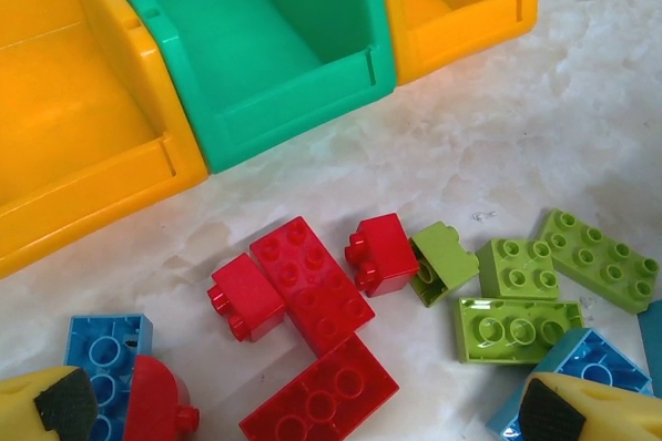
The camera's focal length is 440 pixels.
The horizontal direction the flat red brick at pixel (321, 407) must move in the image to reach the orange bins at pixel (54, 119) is left.
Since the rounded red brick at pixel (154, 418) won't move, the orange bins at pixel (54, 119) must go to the right in the image to meet it.
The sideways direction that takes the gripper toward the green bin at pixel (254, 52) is left.
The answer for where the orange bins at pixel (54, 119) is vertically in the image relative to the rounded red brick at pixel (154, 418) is up.
